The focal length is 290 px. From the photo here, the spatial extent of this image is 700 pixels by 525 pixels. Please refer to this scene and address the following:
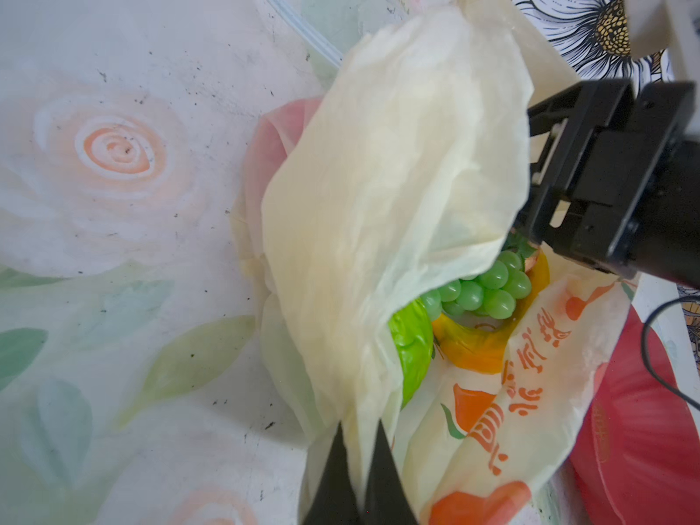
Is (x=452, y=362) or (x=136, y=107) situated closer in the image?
(x=136, y=107)

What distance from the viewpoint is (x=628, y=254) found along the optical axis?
0.123 m

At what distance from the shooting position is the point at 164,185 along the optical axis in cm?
15.6

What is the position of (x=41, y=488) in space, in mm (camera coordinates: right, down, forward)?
(-111, 76, 113)

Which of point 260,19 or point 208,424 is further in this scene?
point 260,19

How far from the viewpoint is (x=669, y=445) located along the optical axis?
32.4cm

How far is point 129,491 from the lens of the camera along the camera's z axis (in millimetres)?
124

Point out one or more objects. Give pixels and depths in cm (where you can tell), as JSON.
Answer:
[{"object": "round green fruit", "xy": [410, 350]}, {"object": "banana", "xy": [474, 350], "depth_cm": 19.6}]

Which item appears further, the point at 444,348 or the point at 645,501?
the point at 645,501

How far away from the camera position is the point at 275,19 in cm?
22.2

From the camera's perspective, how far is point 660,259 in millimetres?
115

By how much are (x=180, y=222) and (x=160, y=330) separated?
0.168ft

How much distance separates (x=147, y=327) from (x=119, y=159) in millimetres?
79

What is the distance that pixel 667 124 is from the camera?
3.90 inches

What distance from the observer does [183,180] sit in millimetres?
162

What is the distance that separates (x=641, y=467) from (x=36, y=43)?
0.597 m

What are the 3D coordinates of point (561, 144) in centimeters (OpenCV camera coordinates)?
(8.9, -4.7, 11.9)

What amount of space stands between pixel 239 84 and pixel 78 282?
5.50 inches
